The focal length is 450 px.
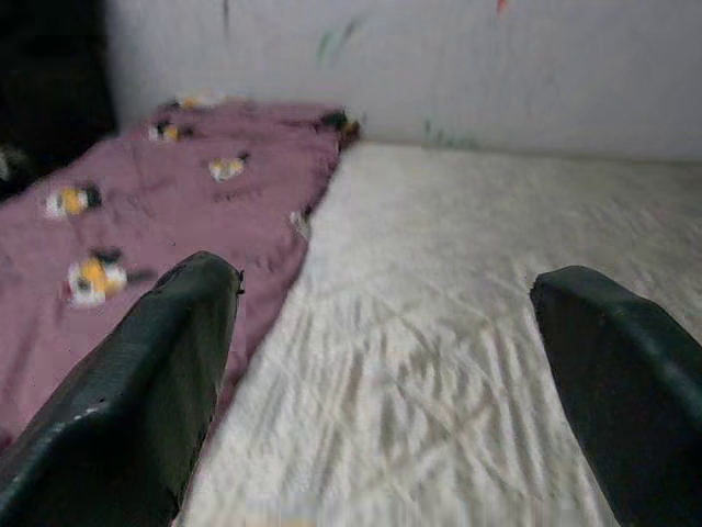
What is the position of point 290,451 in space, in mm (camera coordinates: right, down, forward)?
(-67, 201, 464)

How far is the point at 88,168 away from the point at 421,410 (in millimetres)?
940

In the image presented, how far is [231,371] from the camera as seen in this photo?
52.4 cm

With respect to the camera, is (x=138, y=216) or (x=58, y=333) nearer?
(x=58, y=333)

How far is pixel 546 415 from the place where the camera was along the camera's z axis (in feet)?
1.691

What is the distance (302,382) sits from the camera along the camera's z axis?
542 mm

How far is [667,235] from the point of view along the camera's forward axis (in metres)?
0.896

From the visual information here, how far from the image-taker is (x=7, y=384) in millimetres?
496

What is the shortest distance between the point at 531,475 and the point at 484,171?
33.73 inches

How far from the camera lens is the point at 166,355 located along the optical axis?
2.47 inches

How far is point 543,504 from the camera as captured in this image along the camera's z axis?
42.7 centimetres

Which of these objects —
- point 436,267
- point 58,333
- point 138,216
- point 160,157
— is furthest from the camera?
point 160,157

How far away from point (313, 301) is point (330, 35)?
2.870ft

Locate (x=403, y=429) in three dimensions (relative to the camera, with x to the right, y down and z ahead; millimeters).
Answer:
(55, 189, 492)

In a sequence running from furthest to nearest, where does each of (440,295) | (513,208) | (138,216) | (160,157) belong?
(160,157), (513,208), (138,216), (440,295)

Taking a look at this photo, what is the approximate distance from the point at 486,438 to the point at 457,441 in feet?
0.109

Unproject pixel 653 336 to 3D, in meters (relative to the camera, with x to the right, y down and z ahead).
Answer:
(0.045, 0.011, 0.066)

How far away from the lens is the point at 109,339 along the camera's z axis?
6.3cm

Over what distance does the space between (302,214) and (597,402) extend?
2.658ft

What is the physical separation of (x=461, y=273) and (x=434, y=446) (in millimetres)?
342

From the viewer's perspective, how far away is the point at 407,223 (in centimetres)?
89.8

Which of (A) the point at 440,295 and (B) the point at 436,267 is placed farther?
(B) the point at 436,267

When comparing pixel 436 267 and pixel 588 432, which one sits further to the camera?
pixel 436 267
